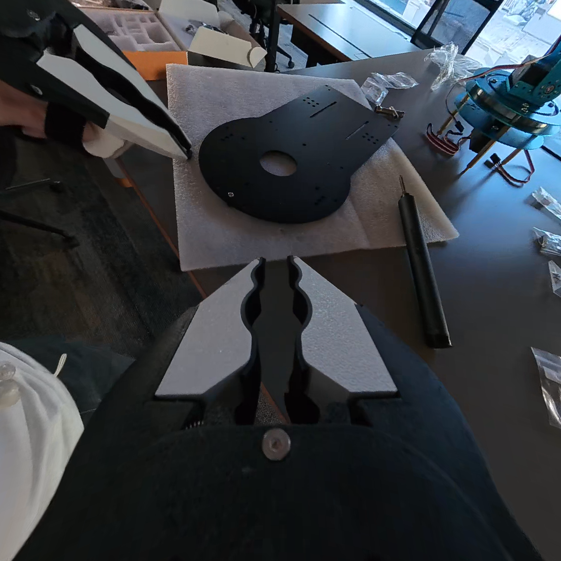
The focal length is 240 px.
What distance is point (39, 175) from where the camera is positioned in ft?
4.720

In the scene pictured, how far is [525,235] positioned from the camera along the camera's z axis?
0.281 metres

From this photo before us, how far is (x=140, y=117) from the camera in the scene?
19.0 cm

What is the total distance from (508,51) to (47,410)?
4053 mm

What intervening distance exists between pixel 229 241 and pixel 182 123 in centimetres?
16.3

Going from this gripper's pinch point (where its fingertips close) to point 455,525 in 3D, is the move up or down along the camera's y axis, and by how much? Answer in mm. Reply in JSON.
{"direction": "down", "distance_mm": 55}

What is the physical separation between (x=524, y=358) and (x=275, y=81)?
432mm

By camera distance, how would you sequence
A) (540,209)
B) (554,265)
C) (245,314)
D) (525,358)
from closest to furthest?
(245,314), (525,358), (554,265), (540,209)

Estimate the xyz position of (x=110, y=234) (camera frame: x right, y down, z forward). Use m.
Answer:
(-0.970, -0.260, 1.340)

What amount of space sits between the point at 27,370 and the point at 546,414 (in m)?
0.447

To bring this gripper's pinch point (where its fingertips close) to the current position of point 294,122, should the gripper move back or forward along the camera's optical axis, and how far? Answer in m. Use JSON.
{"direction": "forward", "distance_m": 0.136}

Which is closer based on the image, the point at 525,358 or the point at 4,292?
the point at 525,358

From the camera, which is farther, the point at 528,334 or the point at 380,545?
the point at 528,334

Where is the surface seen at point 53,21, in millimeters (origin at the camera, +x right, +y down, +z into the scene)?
(-157, -178, 162)

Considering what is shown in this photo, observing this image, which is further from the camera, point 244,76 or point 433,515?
point 244,76

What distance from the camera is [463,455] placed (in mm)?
52

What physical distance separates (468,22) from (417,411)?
2856 mm

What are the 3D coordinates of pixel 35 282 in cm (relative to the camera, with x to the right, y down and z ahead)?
(-120.0, 0.8, 115.3)

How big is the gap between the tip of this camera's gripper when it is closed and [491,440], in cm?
19.8

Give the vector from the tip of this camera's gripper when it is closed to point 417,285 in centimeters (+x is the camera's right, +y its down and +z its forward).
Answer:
(12.2, 1.7, 5.4)

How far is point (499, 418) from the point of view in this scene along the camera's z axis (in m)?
0.175

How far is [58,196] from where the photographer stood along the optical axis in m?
1.395

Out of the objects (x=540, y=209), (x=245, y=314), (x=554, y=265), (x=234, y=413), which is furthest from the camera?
(x=540, y=209)

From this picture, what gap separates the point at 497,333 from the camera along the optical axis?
0.209 meters

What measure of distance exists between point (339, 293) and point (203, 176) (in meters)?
0.186

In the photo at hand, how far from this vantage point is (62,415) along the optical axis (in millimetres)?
226

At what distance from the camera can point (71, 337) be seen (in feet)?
3.524
